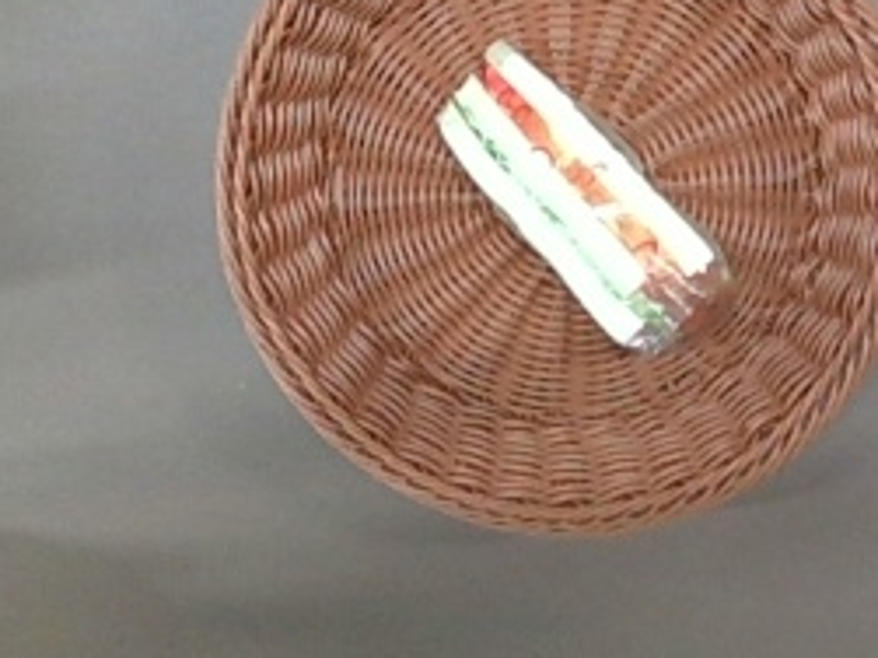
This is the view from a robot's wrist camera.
Query: If each had a box made to fit it snugly and you swapped their boxes, which would not fit in its new box, the round reddish-brown wicker basket at [337, 330] or the sandwich?
A: the sandwich
B: the round reddish-brown wicker basket
Result: B
Query: If the camera can't move and both are equally far away, which of the round reddish-brown wicker basket at [337, 330] or the sandwich would need a more wide-angle setting to fill the picture?
A: the round reddish-brown wicker basket
B: the sandwich
Result: A
Query: Which vertical line of a 3x3 composition grid lies farther from the sandwich: right or left?
A: right
B: left
Result: B
